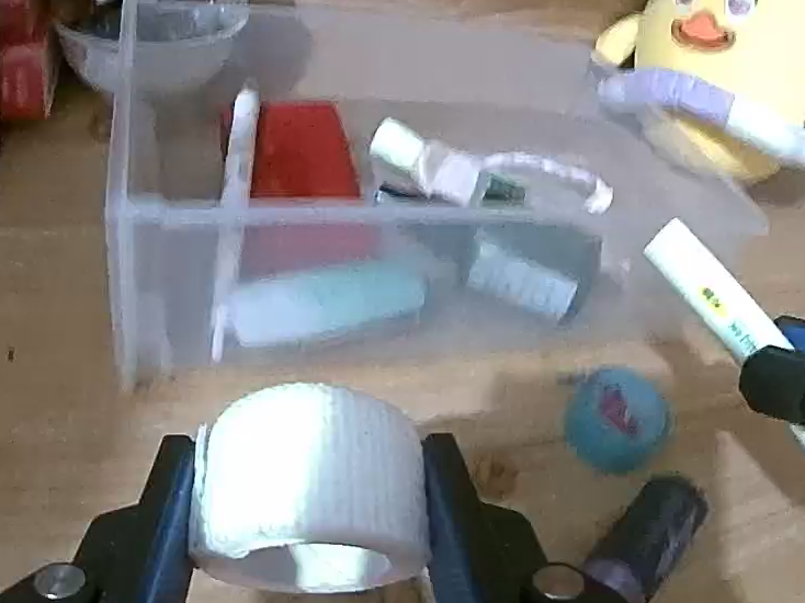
Q1. Does the width of the white tape roll exceed 61 millimetres? Answer yes or no.
A1. no

Q2. How far off is the white tape roll from whoever took this picture?
A2. It's about 96 millimetres away.

